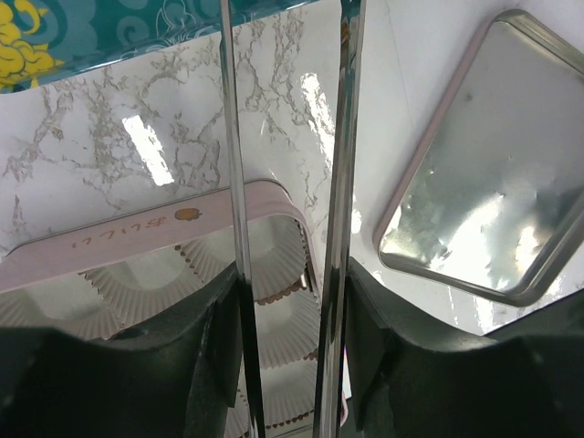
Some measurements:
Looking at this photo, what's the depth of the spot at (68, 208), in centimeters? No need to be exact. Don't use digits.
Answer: Twenty-one centimetres.
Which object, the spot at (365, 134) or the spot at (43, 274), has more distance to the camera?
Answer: The spot at (365, 134).
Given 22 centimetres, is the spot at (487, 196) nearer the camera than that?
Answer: No.
